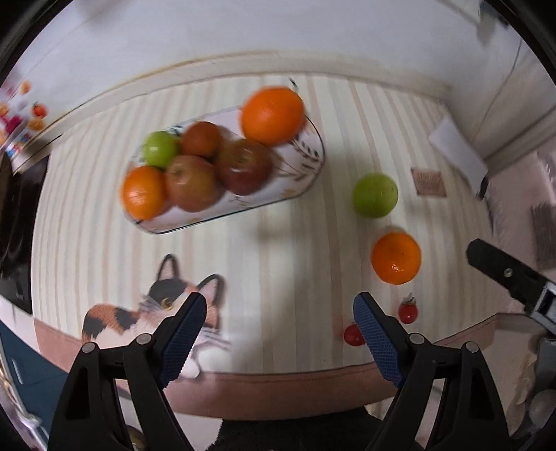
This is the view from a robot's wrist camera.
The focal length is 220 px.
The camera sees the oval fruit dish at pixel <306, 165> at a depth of 26.6 centimeters.
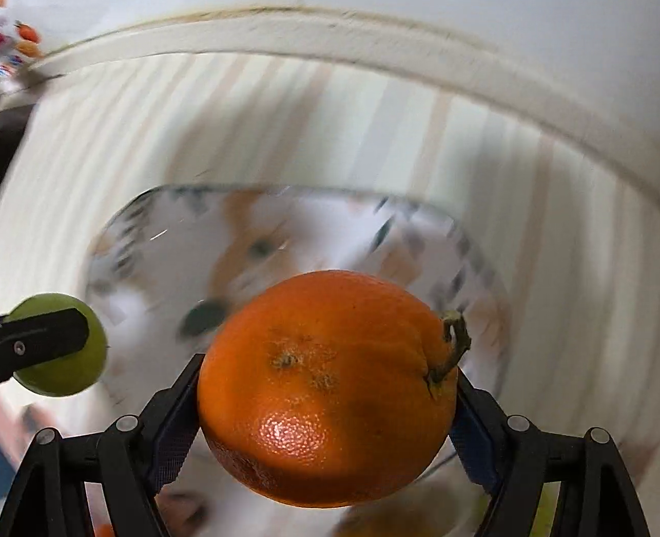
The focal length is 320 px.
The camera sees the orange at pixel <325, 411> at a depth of 6.7 centimeters.
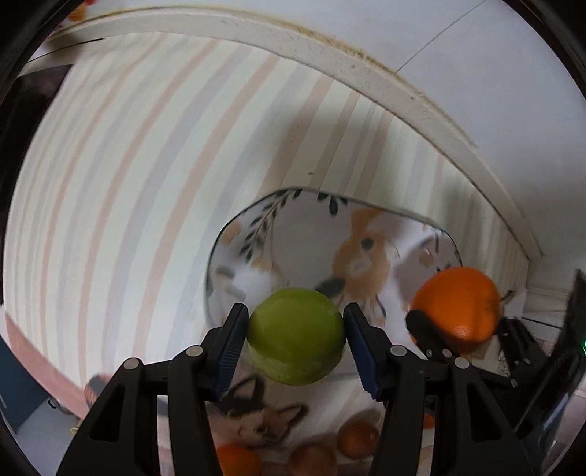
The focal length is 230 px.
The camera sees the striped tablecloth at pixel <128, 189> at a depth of 16.2 centimeters.
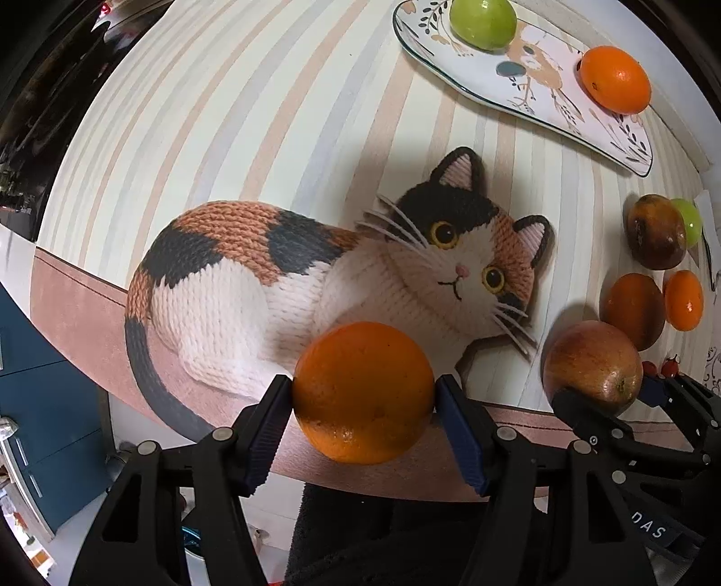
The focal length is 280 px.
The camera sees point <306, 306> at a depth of 14.6 centimeters.
